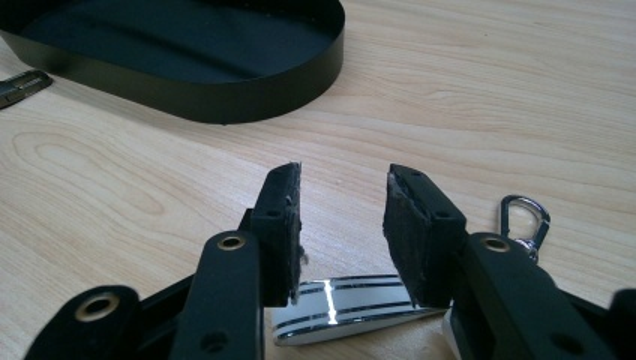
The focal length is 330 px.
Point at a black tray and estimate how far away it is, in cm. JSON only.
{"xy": [225, 62], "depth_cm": 24.4}
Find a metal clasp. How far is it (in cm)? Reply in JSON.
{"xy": [513, 200], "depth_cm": 16.1}
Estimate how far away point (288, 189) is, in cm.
8.8
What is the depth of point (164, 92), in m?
0.195
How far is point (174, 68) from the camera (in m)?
0.241
